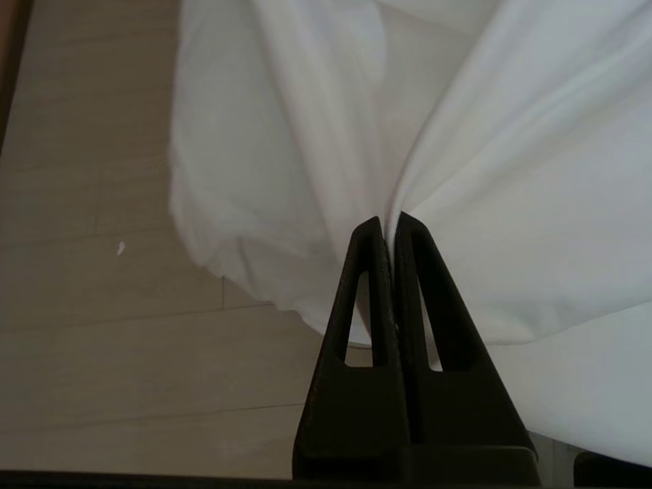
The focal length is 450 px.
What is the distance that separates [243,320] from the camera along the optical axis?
0.899 meters

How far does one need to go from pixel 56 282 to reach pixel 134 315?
0.198m

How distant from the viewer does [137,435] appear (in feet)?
2.773

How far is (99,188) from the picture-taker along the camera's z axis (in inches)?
41.40

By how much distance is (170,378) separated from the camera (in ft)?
2.872

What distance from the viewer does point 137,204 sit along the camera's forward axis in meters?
1.026

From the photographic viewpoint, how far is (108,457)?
83.8cm

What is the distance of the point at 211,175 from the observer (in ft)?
1.241

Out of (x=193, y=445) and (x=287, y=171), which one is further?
(x=193, y=445)

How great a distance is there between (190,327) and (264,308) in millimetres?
151

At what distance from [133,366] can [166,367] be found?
0.217 ft

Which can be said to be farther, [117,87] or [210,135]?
[117,87]

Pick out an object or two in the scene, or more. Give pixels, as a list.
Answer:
- cloth [561, 203]

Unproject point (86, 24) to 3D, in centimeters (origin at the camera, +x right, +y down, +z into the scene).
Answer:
(-64.8, -59.7, 125.6)

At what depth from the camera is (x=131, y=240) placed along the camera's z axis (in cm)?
99.4

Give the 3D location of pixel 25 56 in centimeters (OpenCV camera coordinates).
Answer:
(-79.4, -49.6, 123.1)

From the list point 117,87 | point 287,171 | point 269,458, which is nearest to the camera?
point 287,171

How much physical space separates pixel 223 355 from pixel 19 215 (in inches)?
23.24
